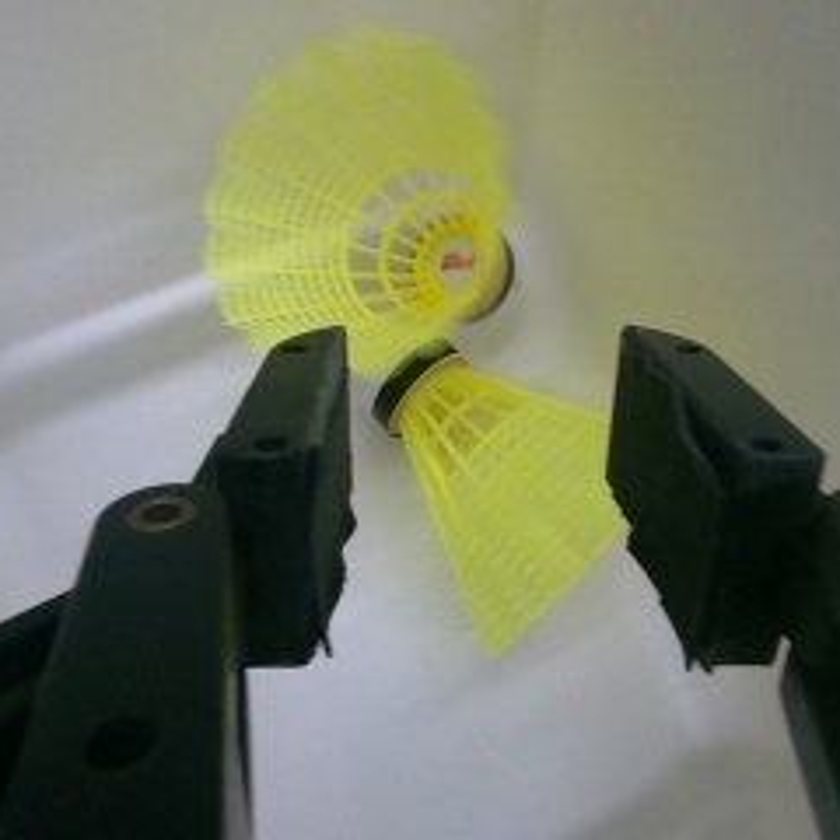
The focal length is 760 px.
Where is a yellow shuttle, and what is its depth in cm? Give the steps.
Pixel: (502, 488)
Endpoints: (477, 372), (566, 589)
Size in pixels = √((566 − 477)² + (589 − 372)²) = 235 px
True size ≈ 5.3 cm
Distance = focal length × true size / size in pixels = 760 × 5.3 / 235 = 17.1 cm
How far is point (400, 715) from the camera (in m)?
0.194
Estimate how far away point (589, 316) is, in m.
0.221
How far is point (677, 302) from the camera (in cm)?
22.7
